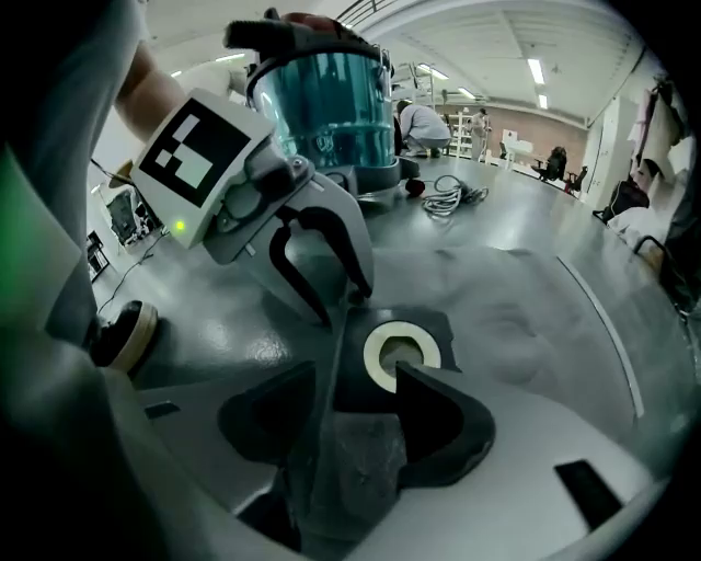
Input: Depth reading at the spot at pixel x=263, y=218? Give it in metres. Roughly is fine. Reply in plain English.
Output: I'd estimate 0.11 metres.
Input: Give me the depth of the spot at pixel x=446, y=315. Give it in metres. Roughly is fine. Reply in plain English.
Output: Somewhere near 0.15 metres.
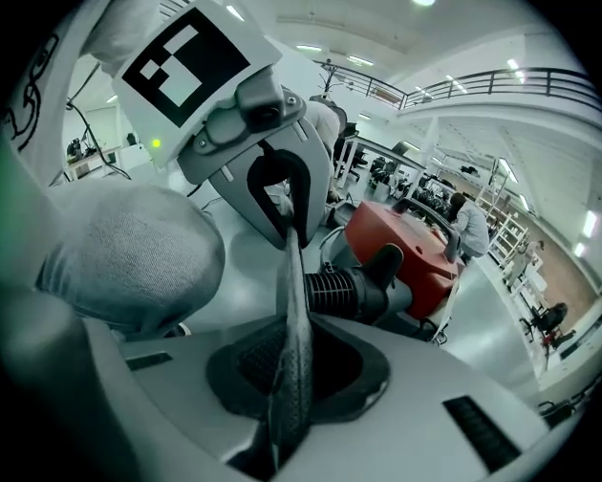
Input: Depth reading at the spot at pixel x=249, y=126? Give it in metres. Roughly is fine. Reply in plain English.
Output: I'd estimate 0.08 metres.
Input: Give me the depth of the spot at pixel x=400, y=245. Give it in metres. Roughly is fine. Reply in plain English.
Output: Somewhere near 0.15 metres.
